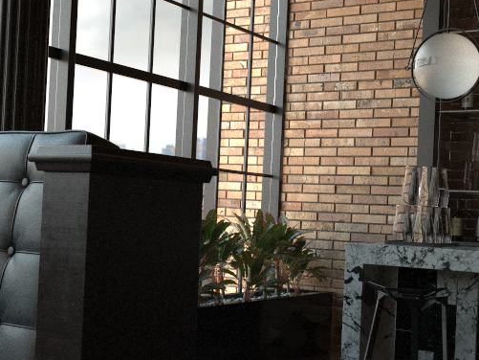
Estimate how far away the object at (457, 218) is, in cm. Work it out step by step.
Opposite edges: (456, 200), (458, 241)
True size ≈ 29.5 cm
Size in the image = √((458 − 456)² + (241 − 200)²) = 41 px
Focal length ≈ 850 px
Depth = focal length × true size ÷ size in the image = 850 × 29.5 ÷ 41 = 611.6 cm
